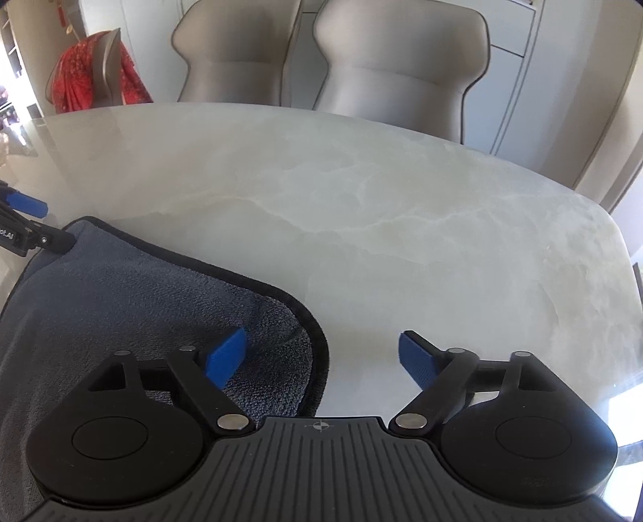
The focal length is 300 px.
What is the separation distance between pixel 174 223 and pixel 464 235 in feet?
0.708

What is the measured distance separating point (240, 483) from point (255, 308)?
0.121 m

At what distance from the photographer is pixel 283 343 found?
14.1 cm

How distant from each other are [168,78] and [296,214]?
133.3cm

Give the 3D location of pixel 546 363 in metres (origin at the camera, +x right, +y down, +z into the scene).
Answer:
(0.141, 0.062, 0.143)

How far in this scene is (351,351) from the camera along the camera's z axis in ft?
0.506

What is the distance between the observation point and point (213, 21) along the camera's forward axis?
63.1 cm

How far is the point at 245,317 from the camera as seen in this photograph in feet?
0.501

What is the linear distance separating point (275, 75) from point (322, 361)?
2.684ft

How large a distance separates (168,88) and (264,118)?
120.3 centimetres

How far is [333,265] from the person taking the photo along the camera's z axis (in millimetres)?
185

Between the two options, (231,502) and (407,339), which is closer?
(231,502)

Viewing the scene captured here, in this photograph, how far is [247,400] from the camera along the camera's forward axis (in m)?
0.119

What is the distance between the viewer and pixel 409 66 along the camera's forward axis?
2.051ft

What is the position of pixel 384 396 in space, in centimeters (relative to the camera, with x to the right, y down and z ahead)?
(3.1, 6.7, 14.0)

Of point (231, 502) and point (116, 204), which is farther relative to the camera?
point (116, 204)

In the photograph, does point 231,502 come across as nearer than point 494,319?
Yes

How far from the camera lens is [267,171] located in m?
0.239

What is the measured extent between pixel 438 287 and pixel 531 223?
0.120m

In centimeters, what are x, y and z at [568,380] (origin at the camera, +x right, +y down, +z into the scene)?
(15.8, 7.5, 13.4)

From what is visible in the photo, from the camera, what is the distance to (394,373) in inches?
5.79

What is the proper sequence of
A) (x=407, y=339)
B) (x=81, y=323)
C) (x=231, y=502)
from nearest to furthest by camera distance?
(x=231, y=502) → (x=407, y=339) → (x=81, y=323)

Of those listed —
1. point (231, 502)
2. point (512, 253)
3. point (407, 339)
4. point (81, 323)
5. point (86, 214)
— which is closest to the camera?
point (231, 502)
